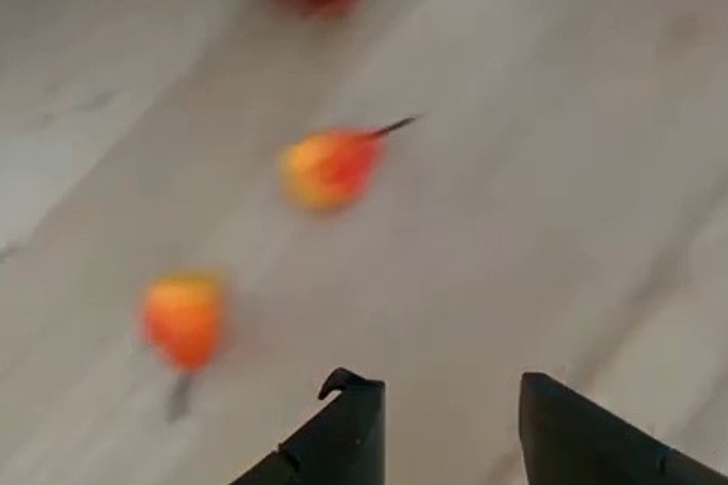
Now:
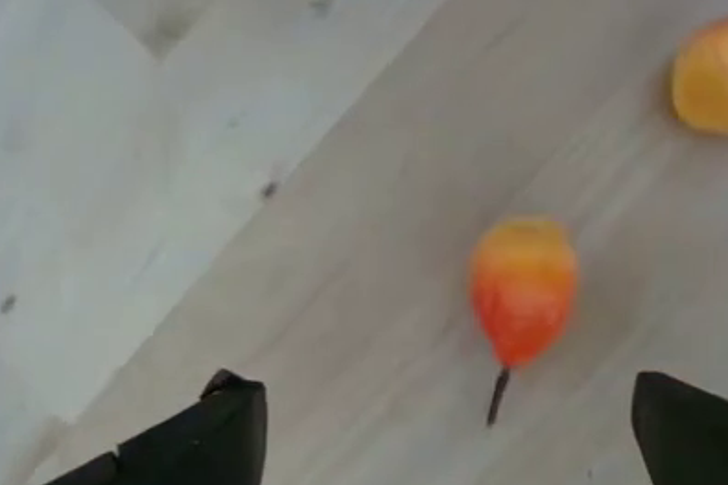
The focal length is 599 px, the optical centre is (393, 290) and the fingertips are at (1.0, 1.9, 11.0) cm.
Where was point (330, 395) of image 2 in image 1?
[55, 408]
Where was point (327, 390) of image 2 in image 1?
[52, 404]
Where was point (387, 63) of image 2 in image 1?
[97, 161]
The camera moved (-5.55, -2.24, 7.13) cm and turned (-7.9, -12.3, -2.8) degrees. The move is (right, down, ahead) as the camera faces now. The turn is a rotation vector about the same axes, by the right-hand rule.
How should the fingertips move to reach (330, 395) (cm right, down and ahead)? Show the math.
Same point in image 1: (55, 408)
Lens distortion: small
Corrected for the turn = (55, 408) rotated by (7.9, 12.3, 2.8) degrees = (209, 305)
Shift in x = 209 - 330 = -121 px
Pixels from centre = 209 - 393 = -184 px
Depth = (focal length * move right - pixels from centre * move ahead) / shift = (599 * (-5.55) - (-184) * 7.13) / (-121) = (-3324.45 - (-1311.92)) / (-121) = -2012.53 / (-121) = 16.6 cm
Right of the camera = (x - centre x) * depth / focal length = (330 - 393) * 16.6 / 599 = -1.7 cm
Down from the camera = (y - centre y) * depth / focal length = (395 - 290) * 16.6 / 599 = 2.9 cm
From the fingertips = (right, down, depth) - fingertips = (-1.7, 2.9, 16.6) - (1.0, 1.9, 11.0) = (-2.7, 1.0, 5.6) cm
Between the fingers? no
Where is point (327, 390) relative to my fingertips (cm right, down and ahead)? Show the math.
Same point in image 1: (52, 404)
Lens distortion: small
Corrected for the turn = (52, 404) rotated by (7.9, 12.3, 2.8) degrees = (207, 301)
Shift in x = 207 - 327 = -120 px
Pixels from centre = 207 - 393 = -186 px
Depth = (focal length * move right - pixels from centre * move ahead) / shift = (599 * (-5.55) - (-186) * 7.13) / (-120) = (-3324.45 - (-1326.18)) / (-120) = -1998.27 / (-120) = 16.7 cm
Right of the camera = (x - centre x) * depth / focal length = (327 - 393) * 16.7 / 599 = -1.8 cm
Down from the camera = (y - centre y) * depth / focal length = (390 - 290) * 16.7 / 599 = 2.8 cm
From the fingertips = (right, down, depth) - fingertips = (-1.8, 2.8, 16.7) - (1.0, 1.9, 11.0) = (-2.8, 0.9, 5.7) cm
Between the fingers? no
